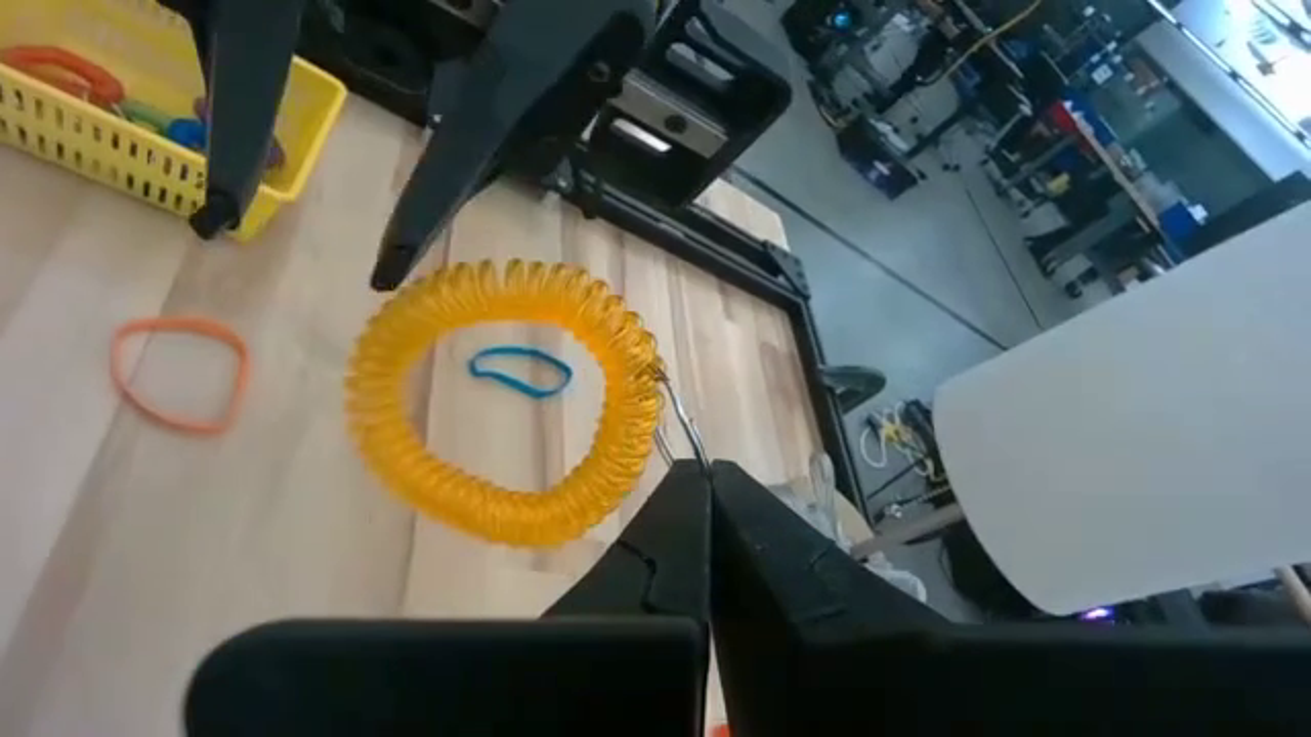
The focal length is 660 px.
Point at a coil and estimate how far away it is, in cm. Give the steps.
Pixel: (543, 293)
Opposite edges: (365, 332), (648, 453)
Apparent size = √((648 − 365)² + (453 − 332)²) = 308 px
Physical size ≈ 5.1 cm
Distance = focal length × physical size / apparent size = 660 × 5.1 / 308 = 10.9 cm
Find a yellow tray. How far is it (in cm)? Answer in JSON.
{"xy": [125, 33], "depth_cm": 37.1}
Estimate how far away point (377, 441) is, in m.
0.108
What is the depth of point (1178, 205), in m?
4.127
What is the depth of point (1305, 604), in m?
2.153
